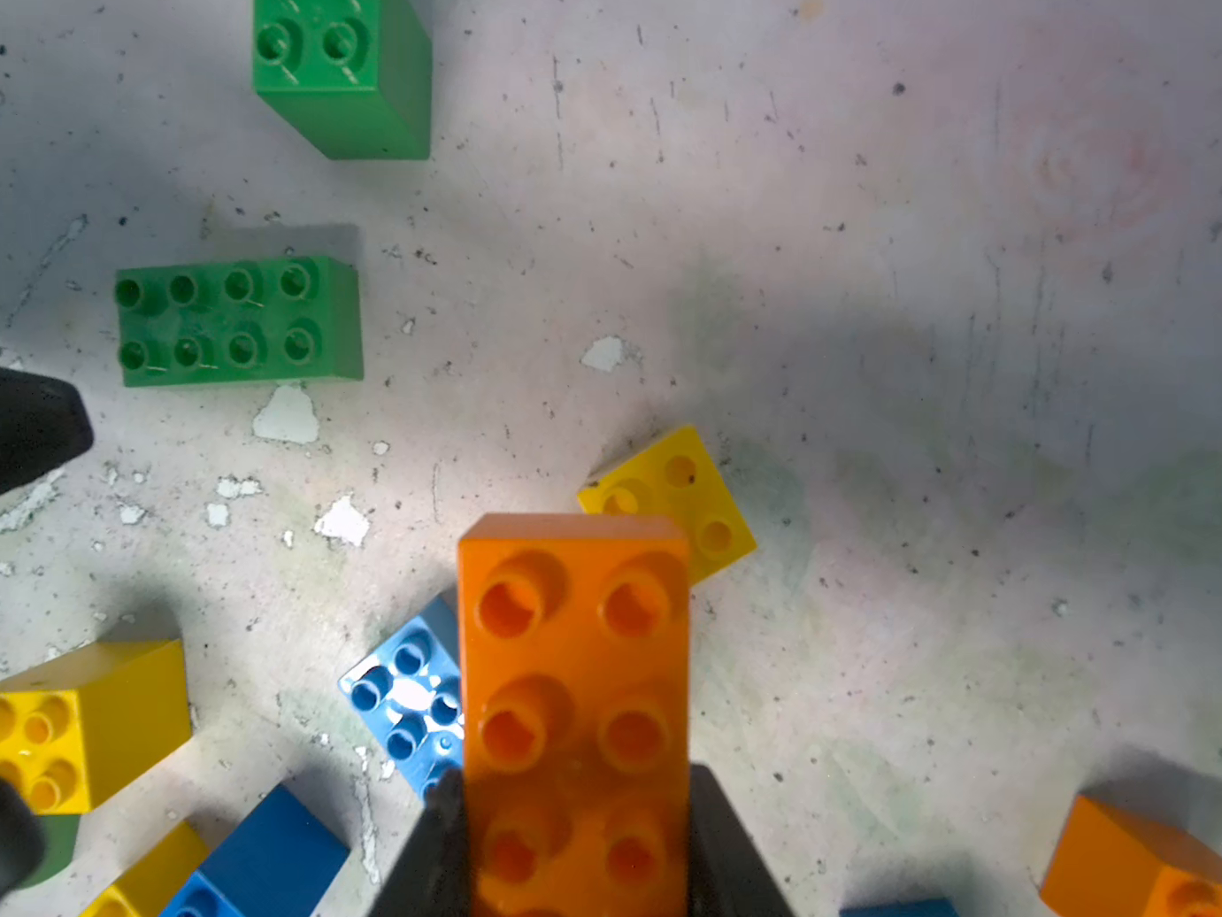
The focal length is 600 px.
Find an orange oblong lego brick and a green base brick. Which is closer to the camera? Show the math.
Orange oblong lego brick: pixel (574, 585), depth: about 7.7 cm
Green base brick: pixel (214, 324), depth: about 16.6 cm
Comparison: 7.7 < 16.6
Closer to the camera: orange oblong lego brick
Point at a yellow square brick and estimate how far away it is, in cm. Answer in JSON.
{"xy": [669, 482], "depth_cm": 13.8}
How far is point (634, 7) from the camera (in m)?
0.17
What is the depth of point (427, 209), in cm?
18.0
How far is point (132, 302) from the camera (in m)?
0.17
